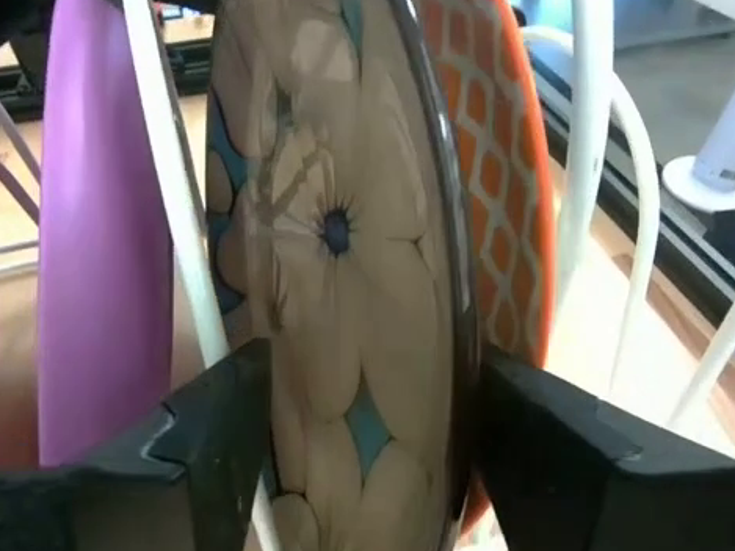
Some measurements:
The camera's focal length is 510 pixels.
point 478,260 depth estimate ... 9.0 cm
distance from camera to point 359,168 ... 8.5 cm
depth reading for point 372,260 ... 8.6 cm
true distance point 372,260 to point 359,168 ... 1.6 cm
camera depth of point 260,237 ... 10.6 cm
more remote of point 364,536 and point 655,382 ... Point 655,382
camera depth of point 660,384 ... 25.7 cm
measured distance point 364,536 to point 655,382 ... 21.2 cm
